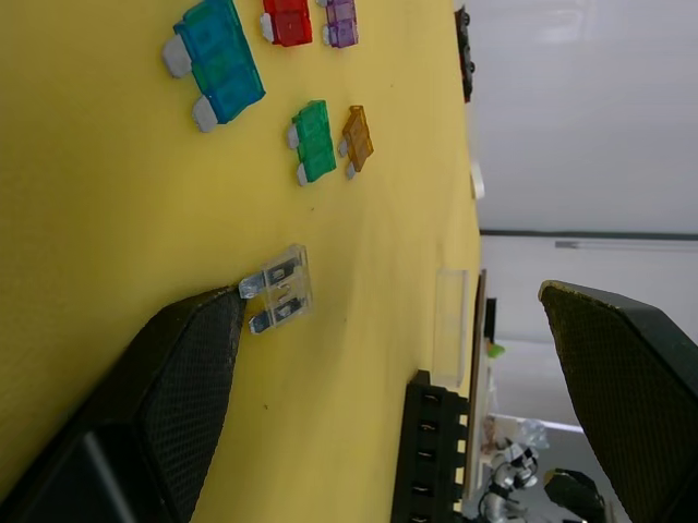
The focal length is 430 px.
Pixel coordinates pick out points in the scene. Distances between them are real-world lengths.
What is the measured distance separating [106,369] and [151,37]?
0.055 m

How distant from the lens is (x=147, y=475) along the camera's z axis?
57 millimetres

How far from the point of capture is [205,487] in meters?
0.080

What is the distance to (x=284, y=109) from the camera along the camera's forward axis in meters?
0.111

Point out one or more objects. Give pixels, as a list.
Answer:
- clear grey fuse (279, 290)

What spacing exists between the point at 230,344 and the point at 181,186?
0.031 m

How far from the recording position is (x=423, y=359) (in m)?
0.307

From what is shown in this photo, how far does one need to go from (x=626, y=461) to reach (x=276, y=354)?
7.6 centimetres

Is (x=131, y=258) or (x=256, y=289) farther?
(x=256, y=289)

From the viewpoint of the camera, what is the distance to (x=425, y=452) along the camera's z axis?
234mm

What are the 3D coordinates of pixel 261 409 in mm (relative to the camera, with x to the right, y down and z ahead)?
(-21, 35, 101)

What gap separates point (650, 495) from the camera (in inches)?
2.42

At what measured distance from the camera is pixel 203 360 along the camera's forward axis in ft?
0.229

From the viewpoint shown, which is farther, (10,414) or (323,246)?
(323,246)

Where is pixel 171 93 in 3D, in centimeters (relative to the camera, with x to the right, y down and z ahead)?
(-3.2, -3.0, 7.6)

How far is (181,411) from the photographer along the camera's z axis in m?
0.063

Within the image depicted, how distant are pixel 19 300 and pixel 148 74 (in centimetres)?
4.1
